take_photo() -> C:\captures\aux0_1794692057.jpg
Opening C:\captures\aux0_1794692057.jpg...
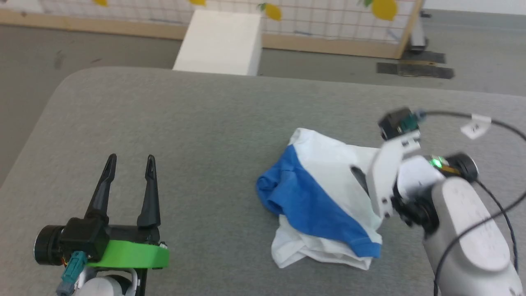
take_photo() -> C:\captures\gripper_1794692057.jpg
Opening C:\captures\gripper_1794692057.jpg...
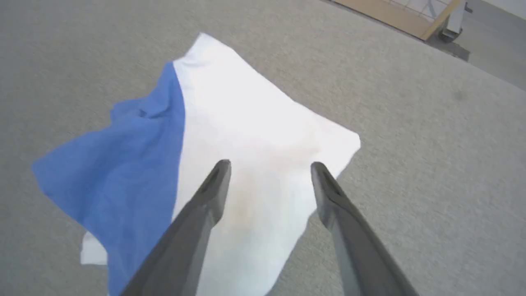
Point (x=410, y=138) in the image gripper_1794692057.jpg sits 19.4 cm from the camera.
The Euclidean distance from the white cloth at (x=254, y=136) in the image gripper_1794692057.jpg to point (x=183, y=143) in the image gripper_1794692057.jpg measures 6.5 cm.
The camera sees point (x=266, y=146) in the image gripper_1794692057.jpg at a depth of 19.1 cm.
